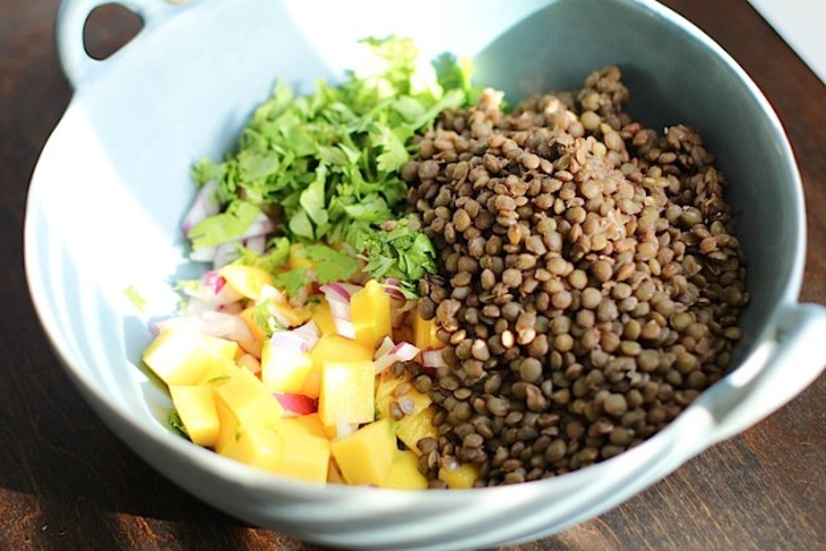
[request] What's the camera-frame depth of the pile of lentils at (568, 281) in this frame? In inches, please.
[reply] roughly 15.3 in
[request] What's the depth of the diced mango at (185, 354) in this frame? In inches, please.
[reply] roughly 16.0 in
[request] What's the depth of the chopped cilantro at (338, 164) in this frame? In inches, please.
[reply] roughly 17.3 in
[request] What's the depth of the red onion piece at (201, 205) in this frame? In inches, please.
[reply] roughly 17.7 in
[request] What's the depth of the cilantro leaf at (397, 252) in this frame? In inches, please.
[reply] roughly 16.1 in
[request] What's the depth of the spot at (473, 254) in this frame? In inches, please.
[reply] roughly 15.8 in
